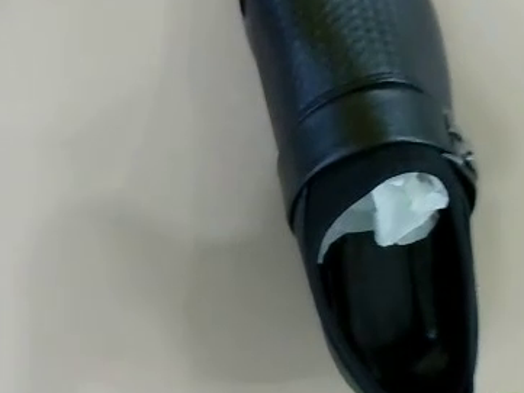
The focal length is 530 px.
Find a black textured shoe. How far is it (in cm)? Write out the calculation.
Location: (337, 6)
Endpoints: (284, 187), (465, 147)
Size in pixels = √((465 − 284)² + (187 − 147)²) = 185 px
Actual size ≈ 6.8 cm
Distance from the camera = focal length × actual size ÷ size in pixels = 530 × 6.8 ÷ 185 = 19.5 cm
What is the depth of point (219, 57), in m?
0.238
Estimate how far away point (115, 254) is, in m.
0.268
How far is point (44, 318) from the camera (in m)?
0.278
